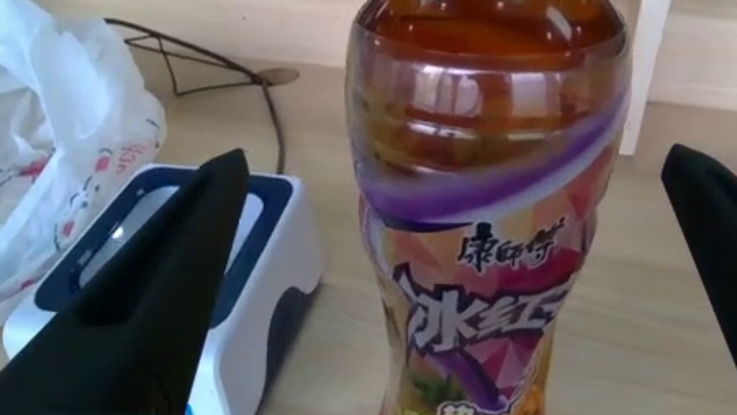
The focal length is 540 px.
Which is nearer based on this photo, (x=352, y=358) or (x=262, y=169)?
(x=352, y=358)

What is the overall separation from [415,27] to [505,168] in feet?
0.103

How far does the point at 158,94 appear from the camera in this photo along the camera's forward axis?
55.1cm

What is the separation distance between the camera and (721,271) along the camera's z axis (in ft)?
0.303

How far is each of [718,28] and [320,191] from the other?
33.3 centimetres

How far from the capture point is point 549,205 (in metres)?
0.103

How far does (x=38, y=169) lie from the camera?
0.433 meters

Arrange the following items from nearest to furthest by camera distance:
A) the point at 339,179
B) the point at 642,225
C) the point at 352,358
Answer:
the point at 352,358 < the point at 642,225 < the point at 339,179

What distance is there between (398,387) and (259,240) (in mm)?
110

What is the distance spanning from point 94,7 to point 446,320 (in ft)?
2.220

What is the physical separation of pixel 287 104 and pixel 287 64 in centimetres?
9.3

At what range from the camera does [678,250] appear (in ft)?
0.999

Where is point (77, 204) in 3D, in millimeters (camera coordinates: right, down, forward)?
(-172, -2, 339)

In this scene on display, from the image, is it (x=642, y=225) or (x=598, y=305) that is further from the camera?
(x=642, y=225)

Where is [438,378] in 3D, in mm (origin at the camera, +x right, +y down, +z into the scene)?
(19, 46, 145)

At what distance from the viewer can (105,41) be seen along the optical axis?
0.410 metres

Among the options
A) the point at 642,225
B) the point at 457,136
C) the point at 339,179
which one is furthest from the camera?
the point at 339,179

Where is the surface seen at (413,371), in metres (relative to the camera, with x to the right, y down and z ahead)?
(0.013, 0.045, 0.149)

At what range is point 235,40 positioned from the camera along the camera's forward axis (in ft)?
1.971

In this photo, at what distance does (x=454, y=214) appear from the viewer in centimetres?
10.5

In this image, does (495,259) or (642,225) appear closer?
(495,259)

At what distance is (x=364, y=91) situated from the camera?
0.110 meters

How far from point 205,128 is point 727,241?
451 mm
